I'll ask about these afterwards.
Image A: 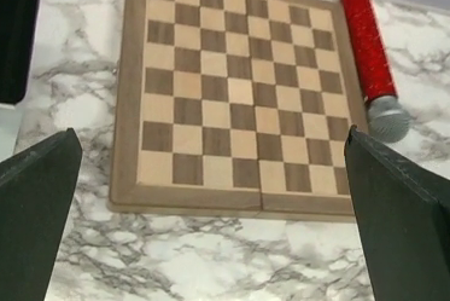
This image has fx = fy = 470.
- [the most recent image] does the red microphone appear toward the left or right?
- right
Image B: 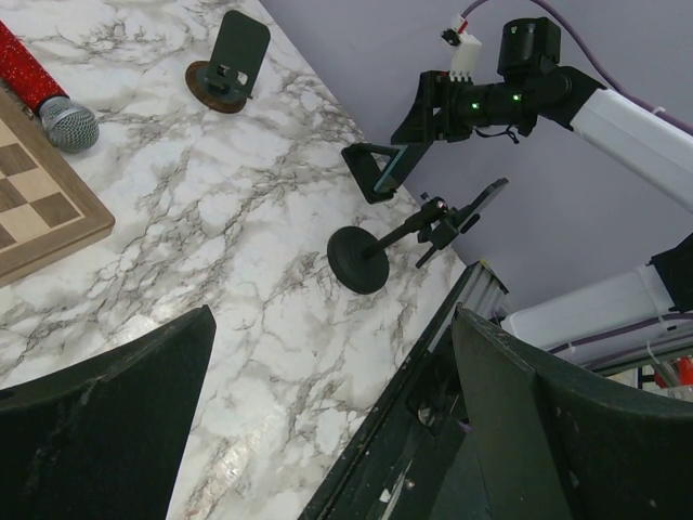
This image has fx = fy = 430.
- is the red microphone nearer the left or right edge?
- left
